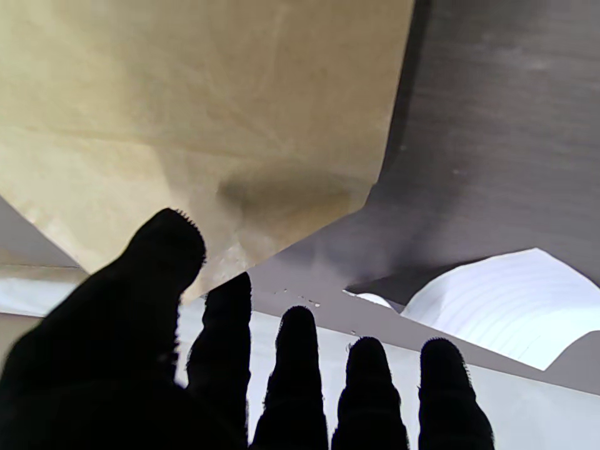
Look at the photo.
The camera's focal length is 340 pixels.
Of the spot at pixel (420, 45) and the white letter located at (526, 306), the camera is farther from the white letter located at (526, 306).
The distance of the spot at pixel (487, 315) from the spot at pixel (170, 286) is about 6.1 inches.
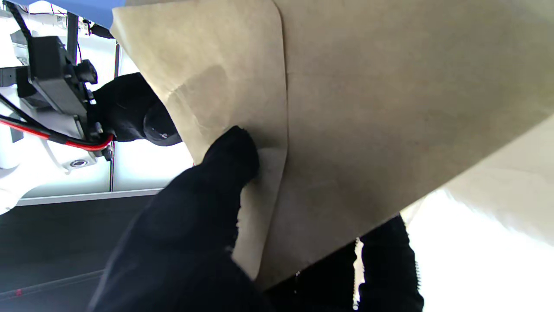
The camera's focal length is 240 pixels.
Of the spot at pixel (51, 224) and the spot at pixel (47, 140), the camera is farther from the spot at pixel (51, 224).
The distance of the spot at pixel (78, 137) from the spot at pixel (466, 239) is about 21.3 inches.
